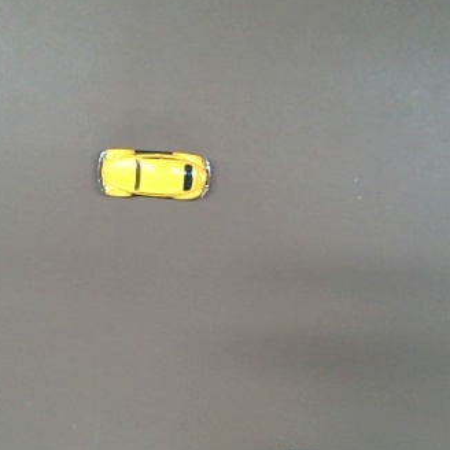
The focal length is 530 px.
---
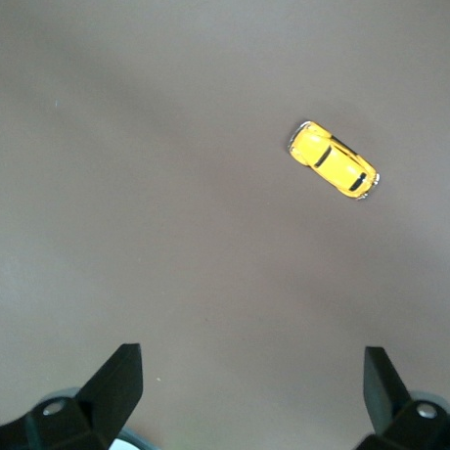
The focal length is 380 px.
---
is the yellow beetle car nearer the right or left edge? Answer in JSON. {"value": "right"}
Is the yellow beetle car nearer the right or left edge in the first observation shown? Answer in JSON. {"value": "left"}
